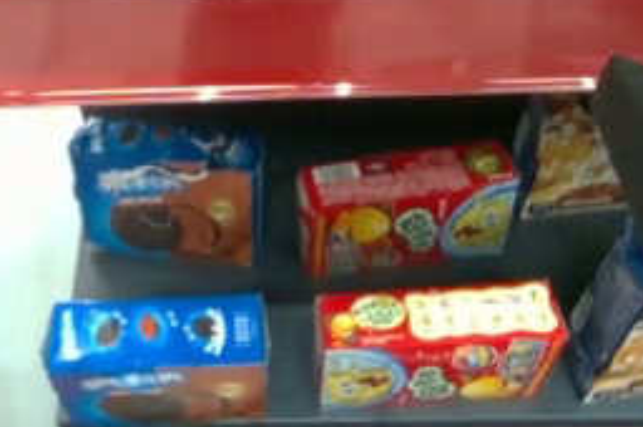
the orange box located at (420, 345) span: 14.0 centimetres
